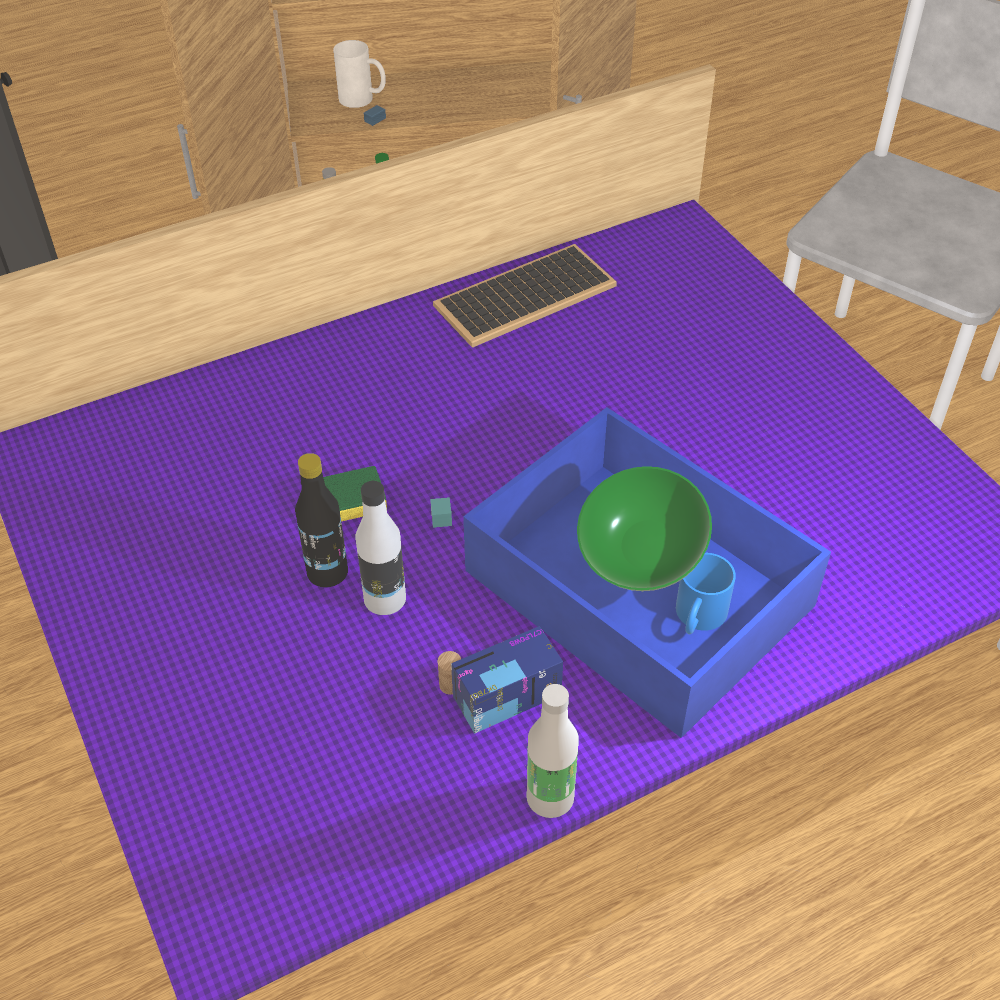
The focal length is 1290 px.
I wonder if the keyboard at (x=523, y=295) is further away from the camera than the spot at (x=451, y=708).
=> Yep
Could you work out the distance between the spot at (x=451, y=708) and the keyboard at (x=523, y=295)? In feet, please. Round it.
=> 3
Which one is less deep in the scene, the block at (x=441, y=512) or the spot at (x=564, y=277)?
=> block at (x=441, y=512)
What's the camera depth reading for the bottle at (x=552, y=756)? In feet, please. Round it.
=> 5
From the camera's point of view, which is nearer: the spot at (x=563, y=797) or the spot at (x=778, y=386)?
=> spot at (x=563, y=797)
distance camera the spot at (x=547, y=471)
In feet, please. Round it.
=> 6
what is distance of the spot at (x=567, y=508) to the camera
In feet, please. Round it.
=> 6
Depth of the spot at (x=31, y=583) from the viewer? In feet, please. Round it.
=> 6
